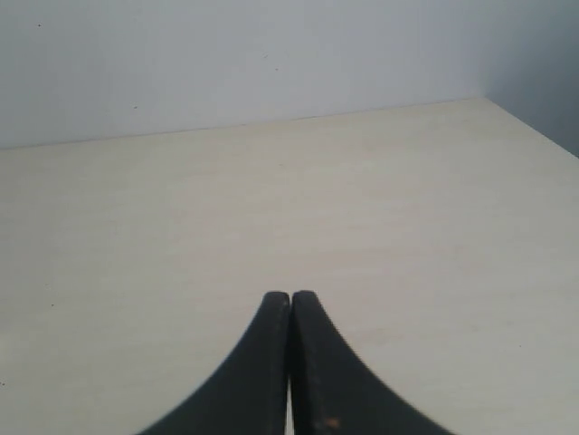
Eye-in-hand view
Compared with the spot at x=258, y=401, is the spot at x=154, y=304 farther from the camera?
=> yes
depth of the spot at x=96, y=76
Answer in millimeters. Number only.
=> 593
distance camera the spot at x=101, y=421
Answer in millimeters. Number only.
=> 282
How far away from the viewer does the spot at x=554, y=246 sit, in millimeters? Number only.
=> 408
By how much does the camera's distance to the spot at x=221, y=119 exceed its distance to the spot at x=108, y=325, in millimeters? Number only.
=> 310
